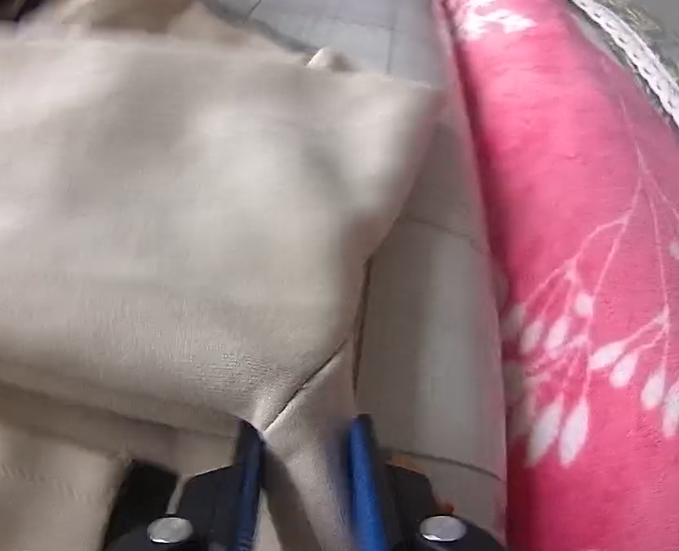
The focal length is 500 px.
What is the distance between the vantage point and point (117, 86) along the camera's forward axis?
209mm

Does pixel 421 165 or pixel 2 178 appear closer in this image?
pixel 2 178

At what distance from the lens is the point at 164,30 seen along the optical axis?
0.917ft

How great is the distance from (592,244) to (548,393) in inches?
3.58

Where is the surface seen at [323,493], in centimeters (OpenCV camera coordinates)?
(-0.4, 5.3, 11.4)

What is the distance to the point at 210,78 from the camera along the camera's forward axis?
0.754 feet

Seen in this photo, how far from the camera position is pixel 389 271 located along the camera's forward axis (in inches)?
8.00

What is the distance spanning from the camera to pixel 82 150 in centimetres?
18.3

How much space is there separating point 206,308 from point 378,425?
6.7 cm

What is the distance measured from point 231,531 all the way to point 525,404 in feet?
0.48

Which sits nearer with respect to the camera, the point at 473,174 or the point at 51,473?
the point at 51,473

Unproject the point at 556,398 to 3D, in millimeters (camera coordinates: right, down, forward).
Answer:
(88, 48, 184)

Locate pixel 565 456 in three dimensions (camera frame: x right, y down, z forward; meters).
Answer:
(0.087, 0.067, 0.167)

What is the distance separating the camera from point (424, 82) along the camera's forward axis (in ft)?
1.10

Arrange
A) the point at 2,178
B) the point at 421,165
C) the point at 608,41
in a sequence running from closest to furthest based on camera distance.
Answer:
the point at 2,178 → the point at 421,165 → the point at 608,41

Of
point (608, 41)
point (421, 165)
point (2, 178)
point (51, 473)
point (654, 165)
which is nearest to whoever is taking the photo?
point (51, 473)

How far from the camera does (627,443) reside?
6.45 inches

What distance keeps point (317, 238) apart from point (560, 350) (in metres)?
0.11

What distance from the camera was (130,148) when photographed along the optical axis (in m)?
0.19

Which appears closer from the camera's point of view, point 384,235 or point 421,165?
point 384,235

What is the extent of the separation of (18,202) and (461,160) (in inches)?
8.70

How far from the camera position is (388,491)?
0.09m

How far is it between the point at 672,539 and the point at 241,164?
8.88 inches
